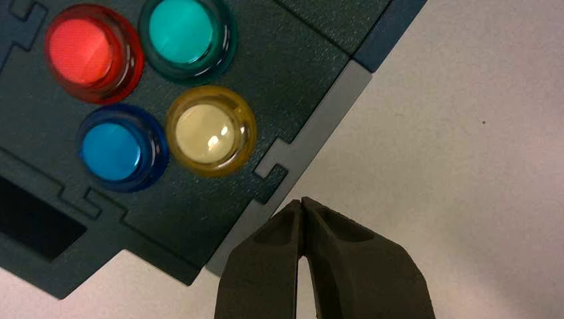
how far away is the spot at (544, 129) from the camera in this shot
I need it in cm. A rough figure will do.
Looks like 19cm.

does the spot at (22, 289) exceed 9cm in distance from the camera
yep

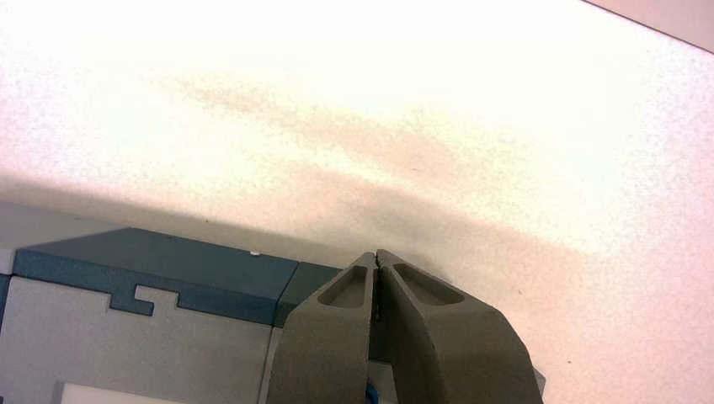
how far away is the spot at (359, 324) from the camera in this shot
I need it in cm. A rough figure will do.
Looks like 8cm.

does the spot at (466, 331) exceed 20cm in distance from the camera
nope

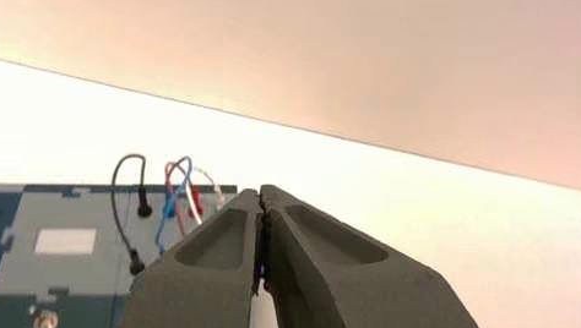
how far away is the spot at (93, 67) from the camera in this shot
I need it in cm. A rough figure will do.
Looks like 66cm.

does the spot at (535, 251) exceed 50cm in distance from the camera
yep

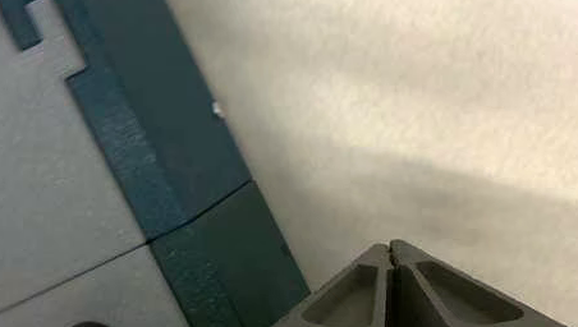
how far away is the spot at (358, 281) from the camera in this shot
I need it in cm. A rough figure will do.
Looks like 11cm.

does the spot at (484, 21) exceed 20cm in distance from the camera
nope

